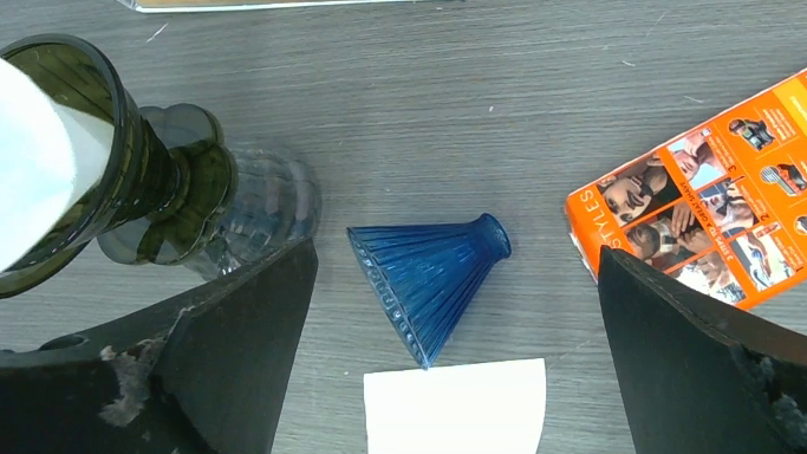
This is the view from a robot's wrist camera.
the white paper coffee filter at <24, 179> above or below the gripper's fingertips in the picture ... above
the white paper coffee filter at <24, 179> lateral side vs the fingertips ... left
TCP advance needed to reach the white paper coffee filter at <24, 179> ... 0.040 m
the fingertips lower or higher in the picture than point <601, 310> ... higher
